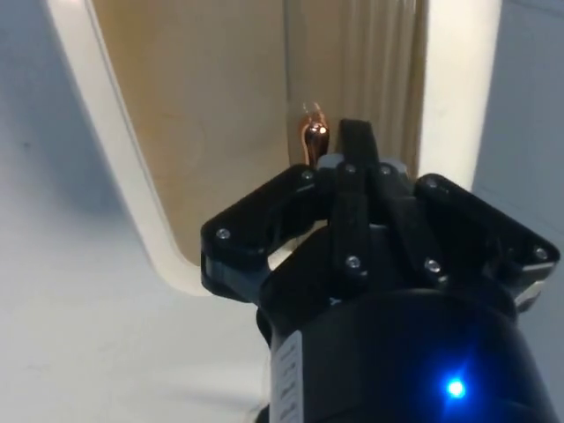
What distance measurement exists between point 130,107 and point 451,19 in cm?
29.9

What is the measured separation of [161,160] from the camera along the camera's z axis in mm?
495

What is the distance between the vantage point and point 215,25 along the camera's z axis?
45.4 centimetres

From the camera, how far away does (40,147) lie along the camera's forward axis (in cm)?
42.9

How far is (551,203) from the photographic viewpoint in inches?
40.72

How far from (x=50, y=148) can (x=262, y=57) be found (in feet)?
0.64

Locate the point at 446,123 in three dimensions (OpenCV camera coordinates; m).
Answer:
(0.082, -0.049, 0.271)

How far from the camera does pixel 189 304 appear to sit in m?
0.61

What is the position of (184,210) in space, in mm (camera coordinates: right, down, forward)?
(-98, -11, 529)

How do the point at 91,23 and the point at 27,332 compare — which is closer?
the point at 91,23

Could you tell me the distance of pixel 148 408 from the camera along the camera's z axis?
26.09 inches

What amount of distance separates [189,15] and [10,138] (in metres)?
0.17

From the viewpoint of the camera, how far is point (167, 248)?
0.38 m

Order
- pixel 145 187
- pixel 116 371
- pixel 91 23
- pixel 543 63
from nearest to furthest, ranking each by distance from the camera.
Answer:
pixel 91 23 < pixel 145 187 < pixel 116 371 < pixel 543 63

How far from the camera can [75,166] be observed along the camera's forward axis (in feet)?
1.49

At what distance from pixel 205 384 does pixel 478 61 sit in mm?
566

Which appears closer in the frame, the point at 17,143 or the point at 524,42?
the point at 17,143

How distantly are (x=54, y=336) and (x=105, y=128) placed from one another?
30.7cm

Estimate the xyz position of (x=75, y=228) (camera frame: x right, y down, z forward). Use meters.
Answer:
(-0.187, 0.007, 0.483)

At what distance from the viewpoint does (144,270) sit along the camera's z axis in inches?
21.72

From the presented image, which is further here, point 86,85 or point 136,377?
point 136,377

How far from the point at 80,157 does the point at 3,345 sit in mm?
199

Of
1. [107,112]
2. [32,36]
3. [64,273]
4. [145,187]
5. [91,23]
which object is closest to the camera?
[91,23]
